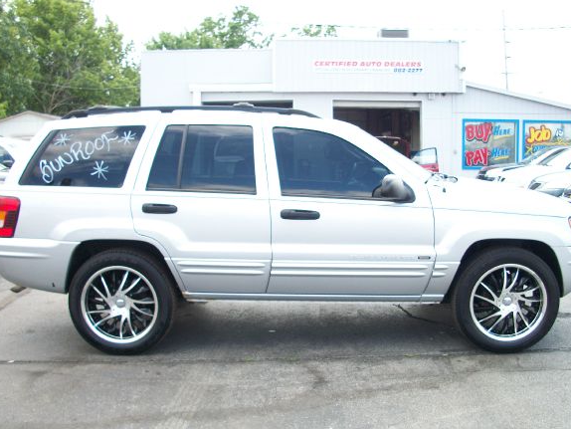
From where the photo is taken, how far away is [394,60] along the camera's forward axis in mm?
21565

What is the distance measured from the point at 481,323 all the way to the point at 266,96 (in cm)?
1783

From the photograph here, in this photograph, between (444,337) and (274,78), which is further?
(274,78)

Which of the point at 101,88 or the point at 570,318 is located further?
the point at 101,88

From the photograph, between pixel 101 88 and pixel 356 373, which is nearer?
pixel 356 373

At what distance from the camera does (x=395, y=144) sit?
66.0ft

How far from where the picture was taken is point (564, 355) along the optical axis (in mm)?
4789

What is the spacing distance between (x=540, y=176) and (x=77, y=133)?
10.6 meters

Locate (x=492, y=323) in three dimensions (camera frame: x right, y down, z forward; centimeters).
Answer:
(164, 86, 484)

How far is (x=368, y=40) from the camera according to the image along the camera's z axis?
69.7 feet

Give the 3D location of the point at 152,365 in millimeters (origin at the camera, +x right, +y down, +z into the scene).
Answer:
(-1010, 1151, 4696)

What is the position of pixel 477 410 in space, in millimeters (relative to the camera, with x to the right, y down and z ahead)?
(1215, 1237, 3868)

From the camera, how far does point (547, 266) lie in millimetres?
4761

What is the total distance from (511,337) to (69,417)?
3281 millimetres

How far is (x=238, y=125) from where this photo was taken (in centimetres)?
488

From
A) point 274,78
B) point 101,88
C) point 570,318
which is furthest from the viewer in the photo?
point 101,88

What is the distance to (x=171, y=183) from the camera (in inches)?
188

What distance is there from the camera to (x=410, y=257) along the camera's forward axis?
467 centimetres

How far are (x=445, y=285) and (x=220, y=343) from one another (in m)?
1.92

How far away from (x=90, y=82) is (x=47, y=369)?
47.6 metres

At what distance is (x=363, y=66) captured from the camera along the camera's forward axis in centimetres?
2161

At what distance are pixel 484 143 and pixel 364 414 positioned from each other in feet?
66.5

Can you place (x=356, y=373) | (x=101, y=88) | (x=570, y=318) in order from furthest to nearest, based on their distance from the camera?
(x=101, y=88) > (x=570, y=318) > (x=356, y=373)
